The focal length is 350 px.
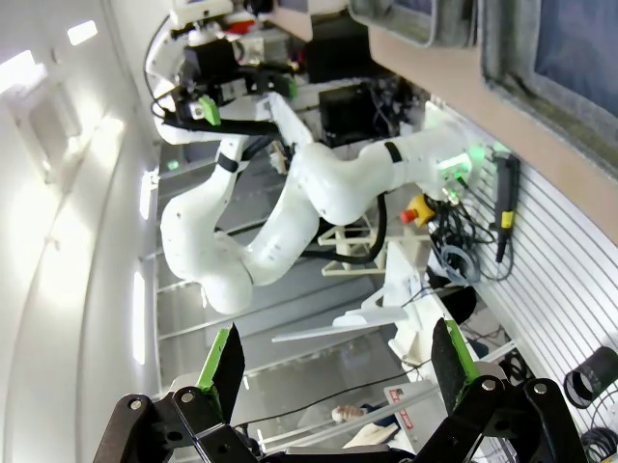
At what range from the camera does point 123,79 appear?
439.7 cm

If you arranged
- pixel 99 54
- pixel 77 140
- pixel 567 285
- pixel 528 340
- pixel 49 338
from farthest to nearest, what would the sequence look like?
pixel 99 54 > pixel 77 140 > pixel 49 338 > pixel 528 340 > pixel 567 285

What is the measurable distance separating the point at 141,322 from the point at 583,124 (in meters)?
3.183

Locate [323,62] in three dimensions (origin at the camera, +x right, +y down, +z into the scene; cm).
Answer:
(9.1, -89.7, 161.0)

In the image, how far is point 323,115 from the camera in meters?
2.534

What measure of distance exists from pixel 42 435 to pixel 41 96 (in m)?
2.362

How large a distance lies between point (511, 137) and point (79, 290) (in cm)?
252.4

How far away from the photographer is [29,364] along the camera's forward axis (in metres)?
1.327

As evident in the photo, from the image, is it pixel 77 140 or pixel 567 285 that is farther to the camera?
pixel 77 140

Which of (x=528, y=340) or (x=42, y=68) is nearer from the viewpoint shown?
(x=528, y=340)

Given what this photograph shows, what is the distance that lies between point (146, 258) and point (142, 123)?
8.694 ft

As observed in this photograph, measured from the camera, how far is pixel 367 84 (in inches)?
96.09

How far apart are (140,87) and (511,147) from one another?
5939mm

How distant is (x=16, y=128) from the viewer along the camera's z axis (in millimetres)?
1668

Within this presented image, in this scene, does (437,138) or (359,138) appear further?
(359,138)

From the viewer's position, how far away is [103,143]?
3249 millimetres

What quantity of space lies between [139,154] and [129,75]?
1561 millimetres

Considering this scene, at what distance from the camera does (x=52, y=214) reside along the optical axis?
1.982 m

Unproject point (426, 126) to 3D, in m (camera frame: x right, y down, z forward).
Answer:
(0.319, -0.302, 0.858)

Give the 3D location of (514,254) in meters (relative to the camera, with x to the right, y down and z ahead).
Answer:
(0.476, 0.027, 0.708)

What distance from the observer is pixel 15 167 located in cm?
162.2

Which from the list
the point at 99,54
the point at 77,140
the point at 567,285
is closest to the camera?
the point at 567,285

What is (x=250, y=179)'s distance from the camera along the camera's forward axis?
15.499 feet
